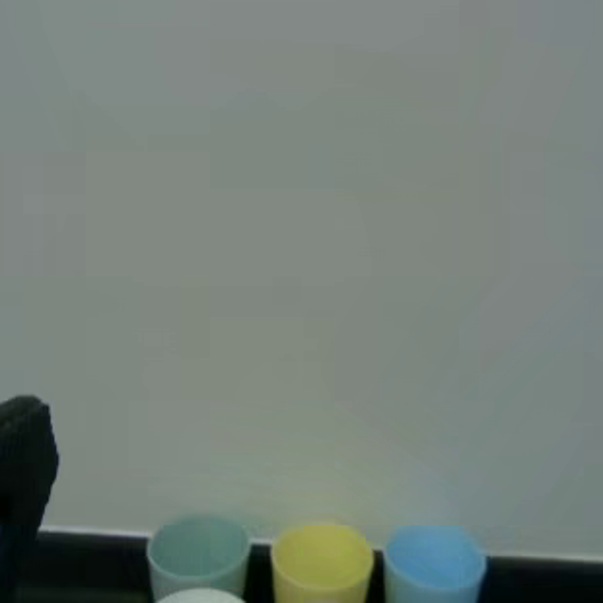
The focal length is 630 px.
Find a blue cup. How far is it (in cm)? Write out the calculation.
Pixel: (436, 561)
Opposite edges: (386, 564), (485, 564)
Size in pixels = 485 - 386 = 99 px
Real size ~ 7.2 cm
Depth = focal length * real size / size in pixels = 630 * 7.2 / 99 = 45.8 cm
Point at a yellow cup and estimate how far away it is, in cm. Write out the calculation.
Pixel: (319, 553)
Opposite edges: (273, 563), (372, 563)
Size in pixels = 372 - 273 = 99 px
Real size ~ 7.2 cm
Depth = focal length * real size / size in pixels = 630 * 7.2 / 99 = 45.8 cm
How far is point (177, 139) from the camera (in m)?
0.452
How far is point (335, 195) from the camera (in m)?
0.458
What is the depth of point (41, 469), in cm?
9.8
